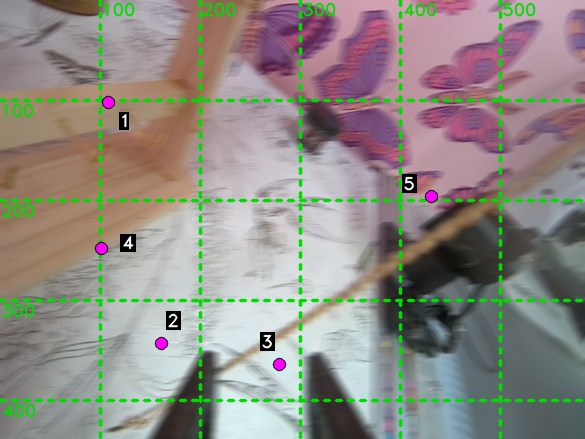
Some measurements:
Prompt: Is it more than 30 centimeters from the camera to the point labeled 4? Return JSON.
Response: {"answer": false}

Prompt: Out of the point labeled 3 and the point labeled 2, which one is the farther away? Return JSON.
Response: {"answer": "point labeled 3"}

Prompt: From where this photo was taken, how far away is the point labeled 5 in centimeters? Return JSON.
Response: {"answer_cm": 69.9}

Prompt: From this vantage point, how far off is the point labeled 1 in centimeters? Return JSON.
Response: {"answer_cm": 16.1}

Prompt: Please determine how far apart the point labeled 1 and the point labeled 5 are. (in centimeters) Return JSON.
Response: {"answer_cm": 68.4}

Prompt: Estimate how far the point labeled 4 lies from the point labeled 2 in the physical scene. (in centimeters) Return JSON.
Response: {"answer_cm": 7.9}

